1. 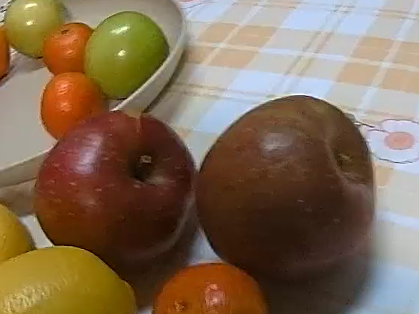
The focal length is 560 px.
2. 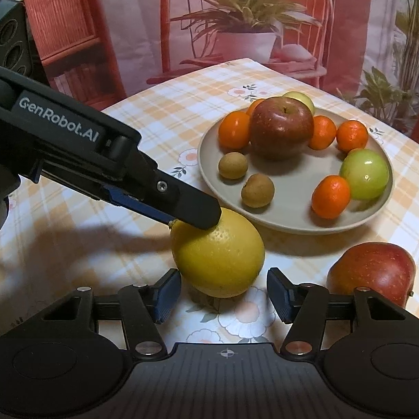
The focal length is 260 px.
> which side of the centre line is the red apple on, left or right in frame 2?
Right
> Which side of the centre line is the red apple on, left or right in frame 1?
Left
